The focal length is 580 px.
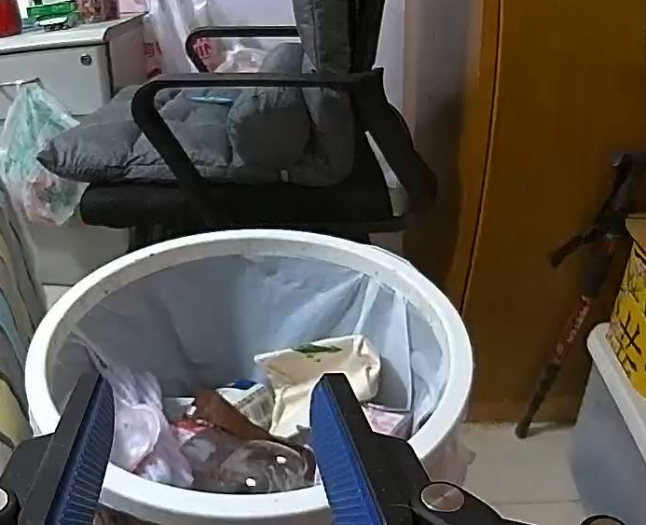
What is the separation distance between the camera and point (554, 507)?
0.776 meters

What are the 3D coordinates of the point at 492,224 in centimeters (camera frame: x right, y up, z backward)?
(22.8, 4.9, -74.3)

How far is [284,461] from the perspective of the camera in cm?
29.4

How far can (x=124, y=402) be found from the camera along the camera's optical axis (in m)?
0.306

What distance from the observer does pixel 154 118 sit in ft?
2.091

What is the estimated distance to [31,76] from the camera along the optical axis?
3.146ft

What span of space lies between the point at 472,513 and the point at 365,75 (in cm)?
63.4

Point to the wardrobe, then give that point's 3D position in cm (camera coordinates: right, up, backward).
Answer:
[592,1], at (33.9, 30.1, -58.6)

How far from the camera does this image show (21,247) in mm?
529

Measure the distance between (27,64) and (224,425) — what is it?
3.046ft

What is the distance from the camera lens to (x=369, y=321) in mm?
381

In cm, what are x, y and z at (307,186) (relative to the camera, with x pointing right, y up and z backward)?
(-2.0, 9.9, -74.3)

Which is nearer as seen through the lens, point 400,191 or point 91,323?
point 91,323

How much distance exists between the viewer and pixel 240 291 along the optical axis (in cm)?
40.8

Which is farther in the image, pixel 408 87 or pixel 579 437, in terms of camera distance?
pixel 408 87

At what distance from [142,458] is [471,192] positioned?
1.948ft

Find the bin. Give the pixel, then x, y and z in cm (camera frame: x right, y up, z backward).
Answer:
(246, 252), at (-5.4, 0.7, -40.3)

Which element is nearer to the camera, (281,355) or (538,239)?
(281,355)

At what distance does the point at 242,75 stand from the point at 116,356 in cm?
41.5
